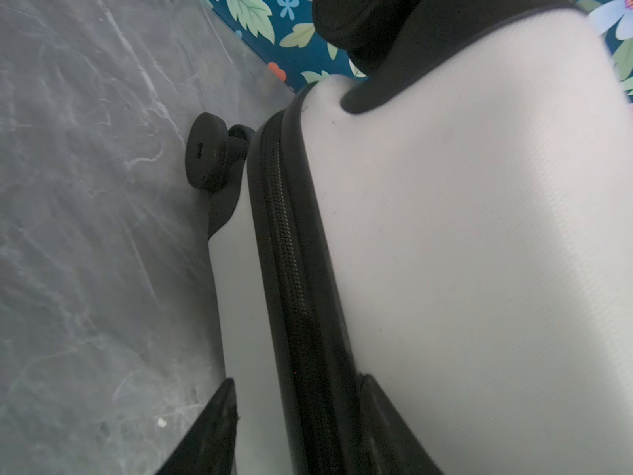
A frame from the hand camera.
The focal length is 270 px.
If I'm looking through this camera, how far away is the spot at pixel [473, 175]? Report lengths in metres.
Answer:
0.086
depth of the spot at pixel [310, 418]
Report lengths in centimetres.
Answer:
9.8
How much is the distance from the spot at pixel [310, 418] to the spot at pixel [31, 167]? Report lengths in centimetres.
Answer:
21.5
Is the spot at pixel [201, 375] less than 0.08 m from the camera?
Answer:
No
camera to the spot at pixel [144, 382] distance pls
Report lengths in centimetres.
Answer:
16.0
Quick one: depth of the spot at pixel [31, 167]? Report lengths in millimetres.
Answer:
156
